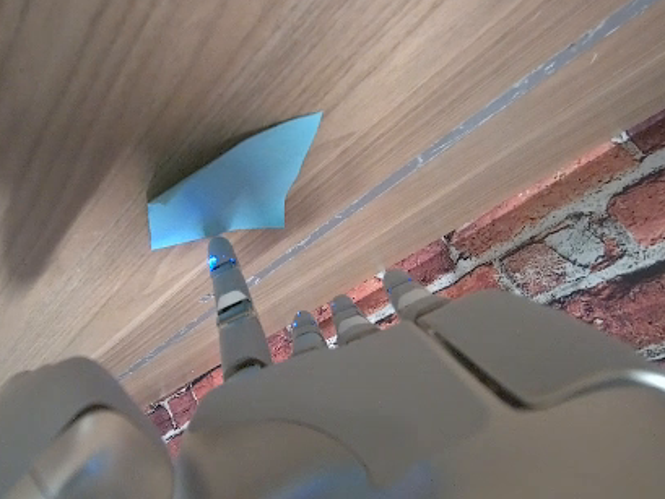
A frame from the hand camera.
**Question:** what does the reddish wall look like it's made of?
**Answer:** It looks like brick with pale mortar, though it could be a printed brick pattern.

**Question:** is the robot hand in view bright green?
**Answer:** No, the hand is grey, not bright green.

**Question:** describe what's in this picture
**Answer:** A grey robot hand reaches a finger toward a light blue piece of paper on a wood-grain surface, with a red brick-patterned area alongside.

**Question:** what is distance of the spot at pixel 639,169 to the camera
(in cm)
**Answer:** Somewhere near 42.7 cm.

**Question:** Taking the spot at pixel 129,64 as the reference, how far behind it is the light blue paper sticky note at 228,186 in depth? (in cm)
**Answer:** Looks like 6.7 cm.

